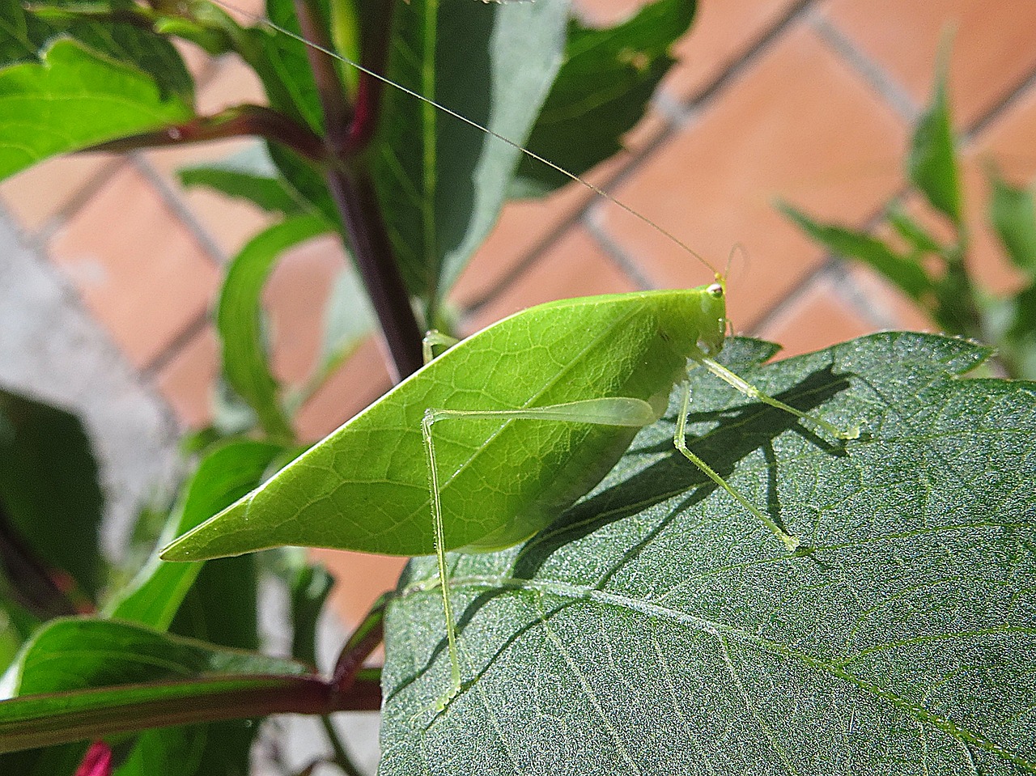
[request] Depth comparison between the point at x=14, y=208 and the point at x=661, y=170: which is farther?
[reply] point at x=14, y=208
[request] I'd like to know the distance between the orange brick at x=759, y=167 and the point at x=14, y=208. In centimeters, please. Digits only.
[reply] 64.1
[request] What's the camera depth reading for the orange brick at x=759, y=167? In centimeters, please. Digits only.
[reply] 101.7
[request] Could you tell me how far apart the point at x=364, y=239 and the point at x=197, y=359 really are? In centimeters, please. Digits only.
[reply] 75.8
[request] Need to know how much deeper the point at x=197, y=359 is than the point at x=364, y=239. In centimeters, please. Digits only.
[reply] 72.9
